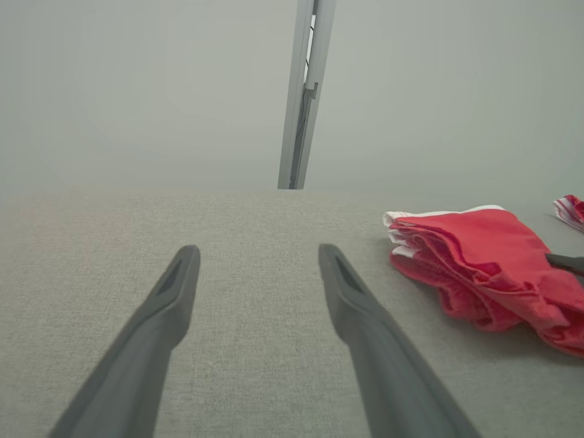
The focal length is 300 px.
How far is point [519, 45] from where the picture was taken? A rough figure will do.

Depth: 69 centimetres.

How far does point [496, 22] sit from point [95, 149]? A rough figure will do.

I get 92 centimetres.

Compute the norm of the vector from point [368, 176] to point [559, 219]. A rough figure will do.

Around 40 centimetres, point to point.

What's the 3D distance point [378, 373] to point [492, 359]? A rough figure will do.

Looks like 22 centimetres.

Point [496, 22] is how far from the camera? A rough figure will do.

Around 66 centimetres.

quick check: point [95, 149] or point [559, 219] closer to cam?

Point [559, 219], by the look of it.

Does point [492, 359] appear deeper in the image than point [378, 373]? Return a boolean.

True

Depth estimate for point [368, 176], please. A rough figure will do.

80 centimetres from the camera.

